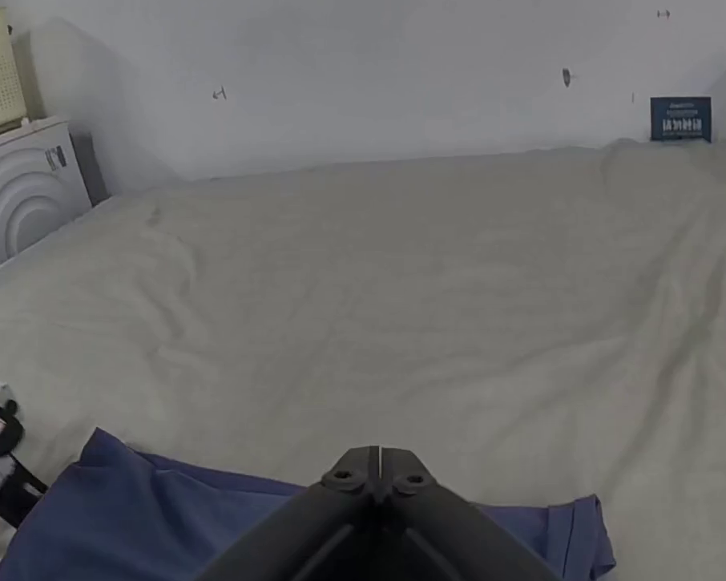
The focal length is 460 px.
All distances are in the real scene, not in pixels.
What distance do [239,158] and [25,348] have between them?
931mm

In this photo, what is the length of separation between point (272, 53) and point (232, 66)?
0.137 metres

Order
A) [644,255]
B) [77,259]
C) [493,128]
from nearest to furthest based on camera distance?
[644,255]
[77,259]
[493,128]

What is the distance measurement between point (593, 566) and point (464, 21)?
1128mm

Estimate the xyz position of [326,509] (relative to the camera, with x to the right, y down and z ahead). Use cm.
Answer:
(-0.7, 4.3, 8.4)

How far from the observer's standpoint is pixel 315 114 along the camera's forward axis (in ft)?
3.956

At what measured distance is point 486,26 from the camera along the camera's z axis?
96.6 centimetres

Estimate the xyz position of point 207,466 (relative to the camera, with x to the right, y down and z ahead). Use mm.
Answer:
(-131, 150, 354)

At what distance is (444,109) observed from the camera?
3.616 ft

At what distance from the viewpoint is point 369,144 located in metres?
1.207

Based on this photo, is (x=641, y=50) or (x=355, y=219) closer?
(x=355, y=219)

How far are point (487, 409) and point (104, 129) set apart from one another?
165.6 centimetres

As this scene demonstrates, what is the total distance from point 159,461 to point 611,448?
1.181ft

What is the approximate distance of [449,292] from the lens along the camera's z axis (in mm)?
520

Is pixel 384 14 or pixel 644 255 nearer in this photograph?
pixel 644 255

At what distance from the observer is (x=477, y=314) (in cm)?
46.9

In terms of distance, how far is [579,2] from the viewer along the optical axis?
86.6 cm

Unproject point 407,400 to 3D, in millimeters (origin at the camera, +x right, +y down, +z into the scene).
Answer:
(38, 95, 386)

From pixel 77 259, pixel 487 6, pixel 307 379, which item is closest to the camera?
pixel 307 379

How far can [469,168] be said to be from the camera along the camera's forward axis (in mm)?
946

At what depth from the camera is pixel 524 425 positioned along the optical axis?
13.19 inches

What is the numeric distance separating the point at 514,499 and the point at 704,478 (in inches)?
5.52

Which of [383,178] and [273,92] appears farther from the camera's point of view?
[273,92]
